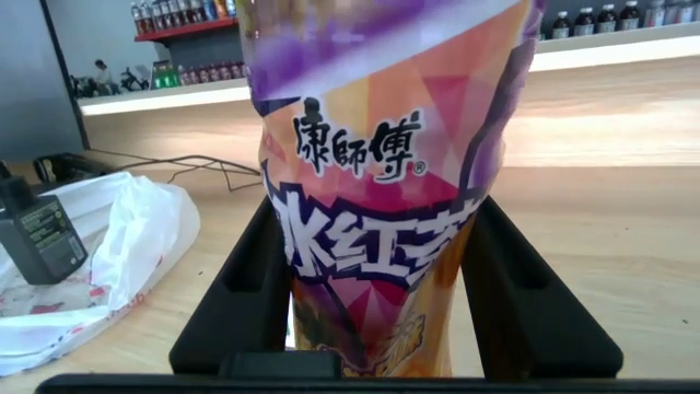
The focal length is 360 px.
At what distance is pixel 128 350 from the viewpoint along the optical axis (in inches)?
13.35

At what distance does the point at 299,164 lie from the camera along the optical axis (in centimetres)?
7.4

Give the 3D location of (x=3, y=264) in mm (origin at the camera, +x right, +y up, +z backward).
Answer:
(-451, -87, -458)

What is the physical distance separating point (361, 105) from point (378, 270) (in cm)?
4.0

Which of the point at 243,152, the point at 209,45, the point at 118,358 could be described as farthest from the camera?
the point at 209,45

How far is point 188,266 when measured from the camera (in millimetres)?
457

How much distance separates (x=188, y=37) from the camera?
225.2 cm

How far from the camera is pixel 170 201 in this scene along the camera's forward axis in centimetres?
44.5

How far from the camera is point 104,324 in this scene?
362mm

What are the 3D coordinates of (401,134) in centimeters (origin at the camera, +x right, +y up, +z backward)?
(1.0, 1.2, -6.7)

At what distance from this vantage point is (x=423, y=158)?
0.070 metres

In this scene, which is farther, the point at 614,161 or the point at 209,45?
the point at 209,45

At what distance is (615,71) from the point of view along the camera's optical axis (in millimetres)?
461

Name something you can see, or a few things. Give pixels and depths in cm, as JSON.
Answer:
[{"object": "tea bottle", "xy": [376, 187], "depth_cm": 7.2}]

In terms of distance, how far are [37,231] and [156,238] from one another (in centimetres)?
15.8

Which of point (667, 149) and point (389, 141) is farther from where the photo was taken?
point (667, 149)

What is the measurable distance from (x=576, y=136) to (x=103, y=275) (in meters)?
0.650

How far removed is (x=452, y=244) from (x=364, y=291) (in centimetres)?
2.4
